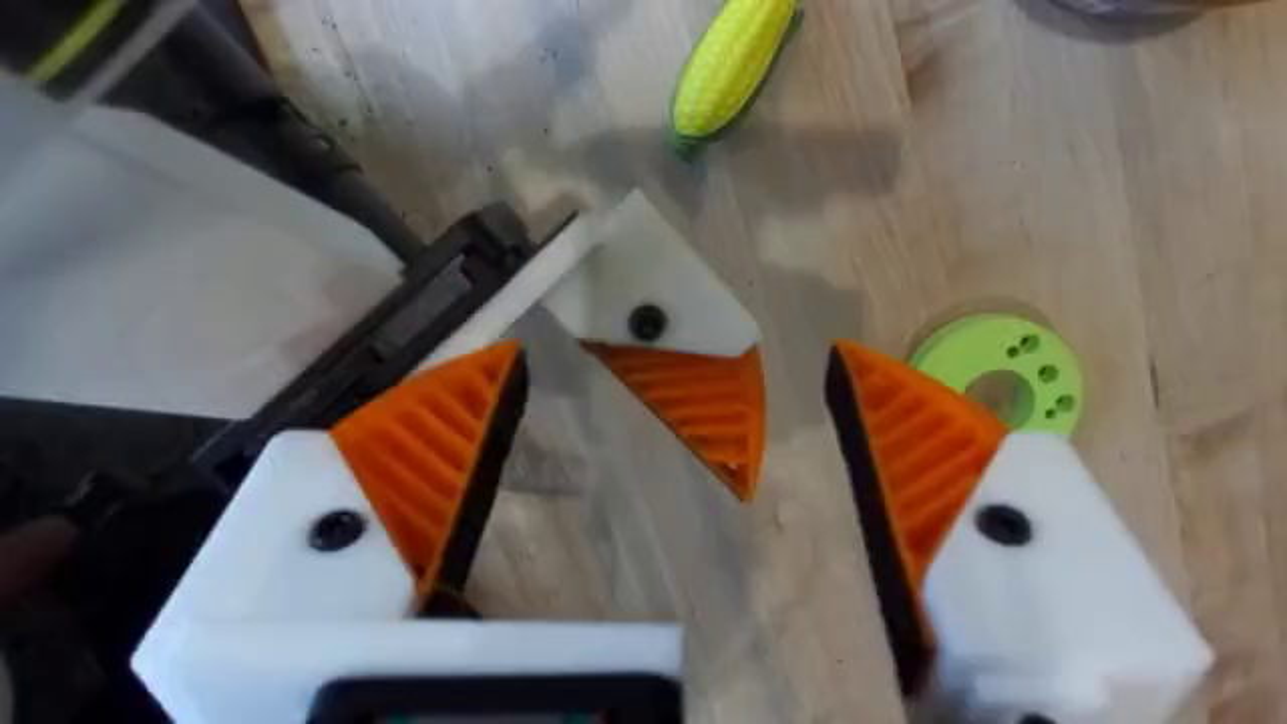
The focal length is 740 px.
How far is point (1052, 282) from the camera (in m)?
0.380
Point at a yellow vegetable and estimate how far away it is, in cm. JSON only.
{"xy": [728, 65], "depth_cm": 32.6}
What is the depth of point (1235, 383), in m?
0.392
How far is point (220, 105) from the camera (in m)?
0.182
